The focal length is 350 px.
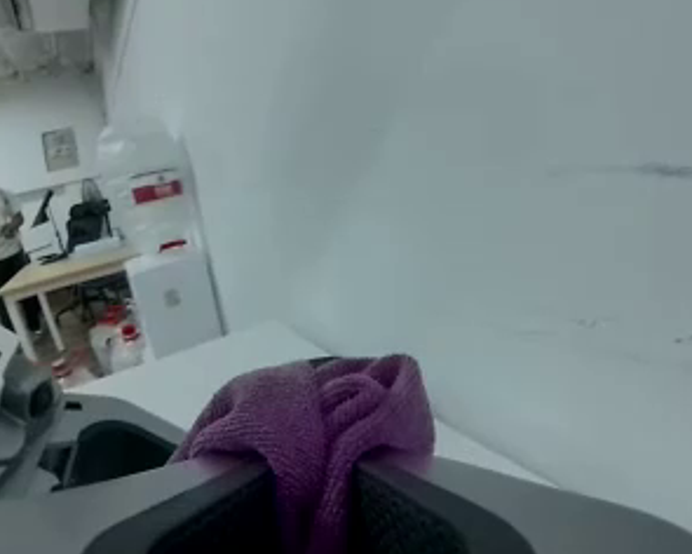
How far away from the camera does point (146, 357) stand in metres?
1.320

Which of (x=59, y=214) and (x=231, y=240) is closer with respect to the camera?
(x=231, y=240)

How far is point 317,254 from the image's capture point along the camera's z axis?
625 millimetres

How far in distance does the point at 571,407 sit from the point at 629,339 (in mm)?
95

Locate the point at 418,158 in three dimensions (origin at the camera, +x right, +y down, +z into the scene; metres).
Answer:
(0.085, -0.137, 0.394)

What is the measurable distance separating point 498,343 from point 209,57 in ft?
3.059

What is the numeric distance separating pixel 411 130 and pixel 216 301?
3.575ft

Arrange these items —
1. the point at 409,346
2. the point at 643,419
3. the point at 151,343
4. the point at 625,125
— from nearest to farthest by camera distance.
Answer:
the point at 625,125 → the point at 643,419 → the point at 409,346 → the point at 151,343

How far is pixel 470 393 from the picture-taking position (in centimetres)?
41.4

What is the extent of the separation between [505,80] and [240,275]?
0.859 metres

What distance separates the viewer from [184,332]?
1234 millimetres

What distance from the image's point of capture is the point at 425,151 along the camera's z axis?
1.258ft

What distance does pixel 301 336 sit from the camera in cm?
75.7

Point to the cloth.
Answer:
(313, 426)

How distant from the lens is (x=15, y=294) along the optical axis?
4.692 feet

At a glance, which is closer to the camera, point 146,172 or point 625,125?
point 625,125

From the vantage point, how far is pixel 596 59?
0.719ft

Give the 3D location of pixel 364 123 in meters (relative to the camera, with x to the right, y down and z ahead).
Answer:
(0.026, -0.204, 0.446)
